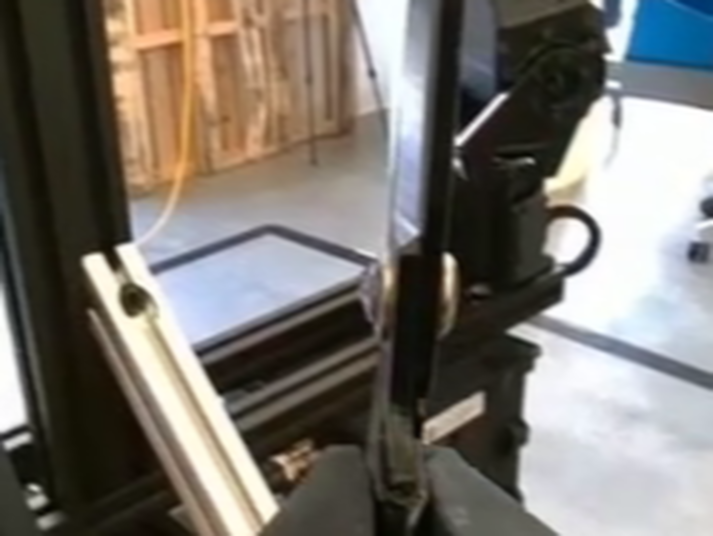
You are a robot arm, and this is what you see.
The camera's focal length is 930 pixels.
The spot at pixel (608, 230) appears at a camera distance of 2.92 m.
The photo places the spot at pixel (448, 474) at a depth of 0.10 m.
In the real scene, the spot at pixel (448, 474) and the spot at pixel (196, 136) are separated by 3.42 m, point to point.
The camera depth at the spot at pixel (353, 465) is 0.10 m.
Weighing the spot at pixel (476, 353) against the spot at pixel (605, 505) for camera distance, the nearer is the spot at pixel (476, 353).
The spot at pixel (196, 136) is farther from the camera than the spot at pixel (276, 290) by 0.92 m.
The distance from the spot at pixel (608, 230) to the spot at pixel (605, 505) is 1.41 m.
